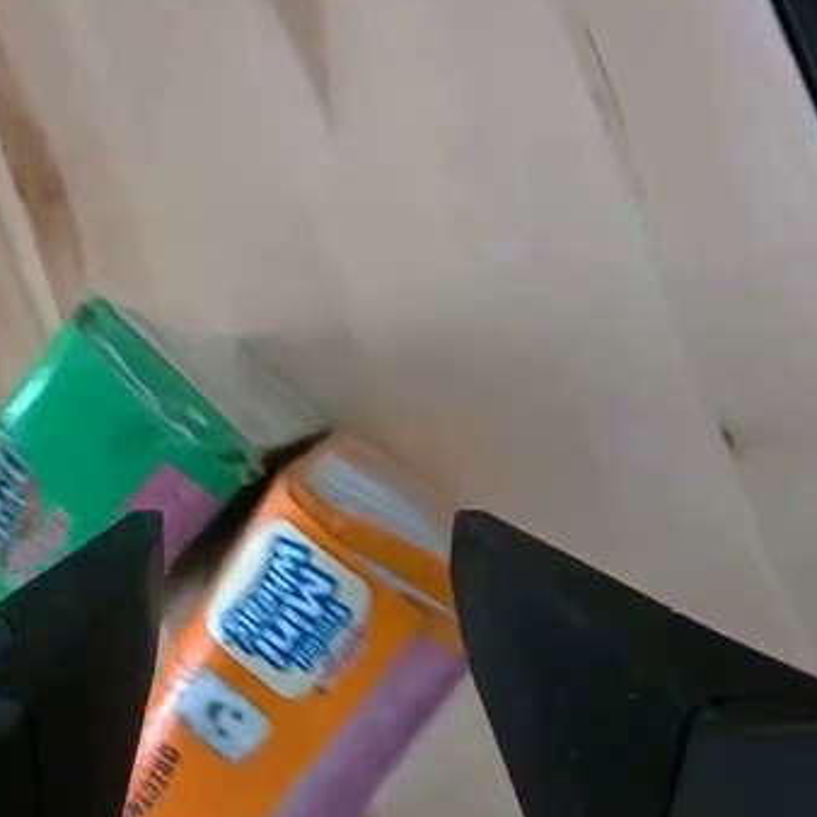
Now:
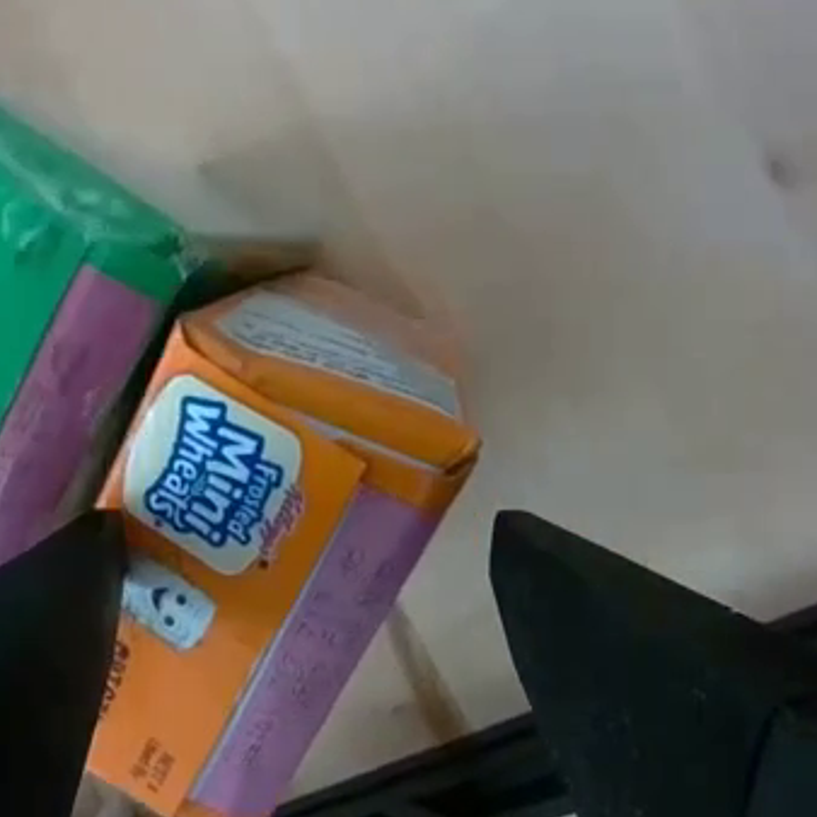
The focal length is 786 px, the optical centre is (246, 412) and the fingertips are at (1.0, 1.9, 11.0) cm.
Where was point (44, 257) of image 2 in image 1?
[137, 451]
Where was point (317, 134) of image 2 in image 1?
[347, 327]
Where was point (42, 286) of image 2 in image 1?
[130, 471]
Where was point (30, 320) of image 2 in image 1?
[114, 494]
